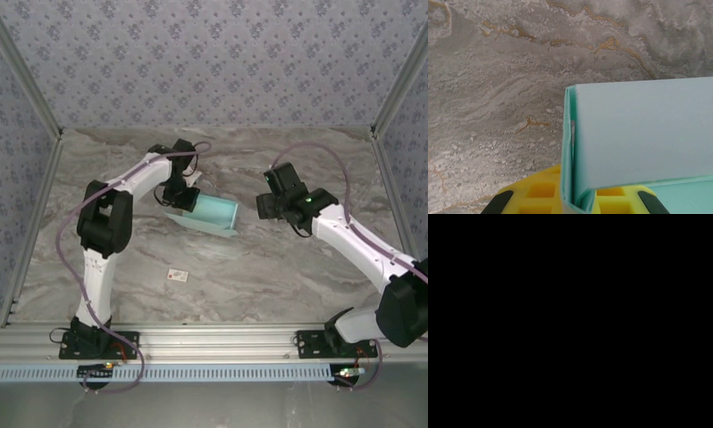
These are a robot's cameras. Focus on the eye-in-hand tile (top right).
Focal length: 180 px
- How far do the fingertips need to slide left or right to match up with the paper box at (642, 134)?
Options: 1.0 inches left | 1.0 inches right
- 1.0 inches right
